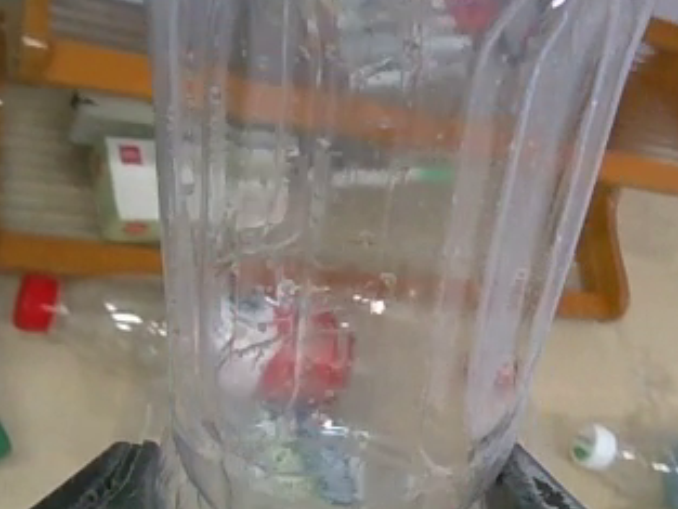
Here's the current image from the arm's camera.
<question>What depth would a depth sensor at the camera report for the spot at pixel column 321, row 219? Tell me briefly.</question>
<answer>Somewhere near 10.1cm.</answer>
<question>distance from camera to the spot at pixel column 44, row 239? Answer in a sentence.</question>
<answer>It's about 54.7cm away.</answer>
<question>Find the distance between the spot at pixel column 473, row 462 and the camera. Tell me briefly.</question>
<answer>Roughly 11.8cm.</answer>
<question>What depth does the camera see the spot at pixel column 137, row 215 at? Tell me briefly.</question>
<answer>About 54.6cm.</answer>
